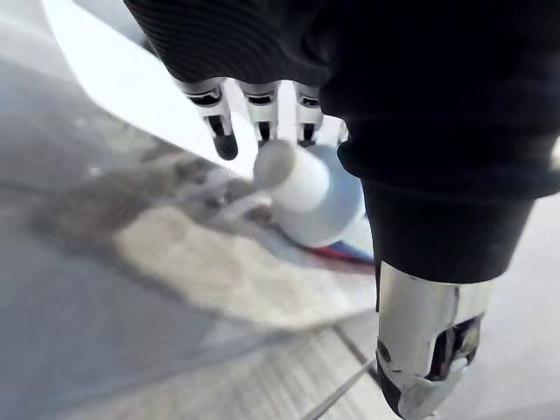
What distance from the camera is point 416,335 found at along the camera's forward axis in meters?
0.067

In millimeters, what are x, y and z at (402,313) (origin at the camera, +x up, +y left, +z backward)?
(-24, -28, -67)

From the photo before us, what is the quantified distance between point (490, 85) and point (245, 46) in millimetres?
54

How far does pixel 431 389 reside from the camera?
2.94 inches

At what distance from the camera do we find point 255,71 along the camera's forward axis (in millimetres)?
75

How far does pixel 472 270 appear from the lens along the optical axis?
0.055 m

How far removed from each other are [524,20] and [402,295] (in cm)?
5.4

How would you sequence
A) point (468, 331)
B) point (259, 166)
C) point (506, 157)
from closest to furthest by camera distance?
point (506, 157), point (468, 331), point (259, 166)

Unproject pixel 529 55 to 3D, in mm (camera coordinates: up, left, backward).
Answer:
(24, -36, -39)

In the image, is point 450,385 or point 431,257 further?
point 450,385

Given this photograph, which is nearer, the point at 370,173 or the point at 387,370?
the point at 370,173

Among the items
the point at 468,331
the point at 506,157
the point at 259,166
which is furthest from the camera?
the point at 259,166

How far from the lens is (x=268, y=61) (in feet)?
0.236

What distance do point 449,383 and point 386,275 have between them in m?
0.041

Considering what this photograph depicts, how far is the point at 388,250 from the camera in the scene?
0.062 m

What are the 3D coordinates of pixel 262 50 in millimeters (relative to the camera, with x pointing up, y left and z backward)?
(43, 7, -68)

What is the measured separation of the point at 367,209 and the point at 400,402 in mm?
53

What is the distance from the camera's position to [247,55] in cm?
7.0

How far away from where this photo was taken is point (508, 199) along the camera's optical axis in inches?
1.96

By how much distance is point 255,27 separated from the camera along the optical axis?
0.201 feet

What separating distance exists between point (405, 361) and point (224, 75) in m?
0.096

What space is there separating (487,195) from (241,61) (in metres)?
0.067
